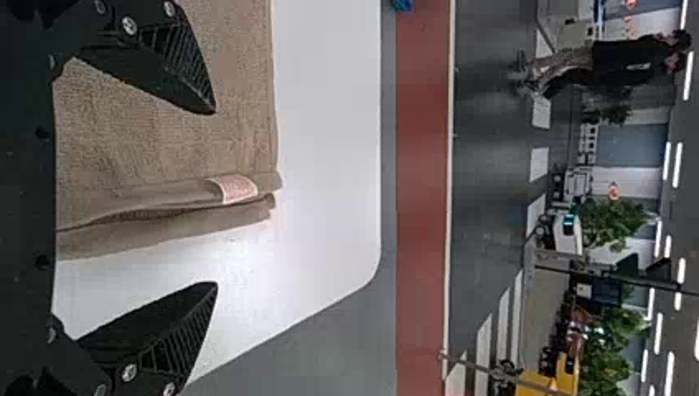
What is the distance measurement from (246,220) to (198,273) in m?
0.051

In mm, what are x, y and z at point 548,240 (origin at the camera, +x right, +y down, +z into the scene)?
(3619, 816, 6667)

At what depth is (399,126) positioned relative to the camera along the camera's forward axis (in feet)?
7.428

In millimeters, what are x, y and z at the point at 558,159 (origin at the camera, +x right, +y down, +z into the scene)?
(4992, -916, 8744)

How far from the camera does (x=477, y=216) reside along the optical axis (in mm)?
3788

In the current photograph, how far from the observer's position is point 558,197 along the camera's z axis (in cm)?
830.7

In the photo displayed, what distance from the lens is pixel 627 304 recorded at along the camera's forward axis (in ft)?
35.741

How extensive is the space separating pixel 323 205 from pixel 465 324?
379.5 centimetres

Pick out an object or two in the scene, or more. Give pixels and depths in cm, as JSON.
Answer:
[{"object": "small label", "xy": [236, 188], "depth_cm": 23.9}]

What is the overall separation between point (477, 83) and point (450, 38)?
79.4 cm

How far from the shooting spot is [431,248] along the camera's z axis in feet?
9.357

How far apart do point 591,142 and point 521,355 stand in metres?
8.773

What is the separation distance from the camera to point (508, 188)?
482.6 centimetres

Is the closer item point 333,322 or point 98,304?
point 98,304

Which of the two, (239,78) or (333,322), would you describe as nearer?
(239,78)

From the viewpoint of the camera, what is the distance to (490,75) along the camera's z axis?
3820mm

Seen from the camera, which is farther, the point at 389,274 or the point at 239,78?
the point at 389,274

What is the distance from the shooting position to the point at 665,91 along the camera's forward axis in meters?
10.821
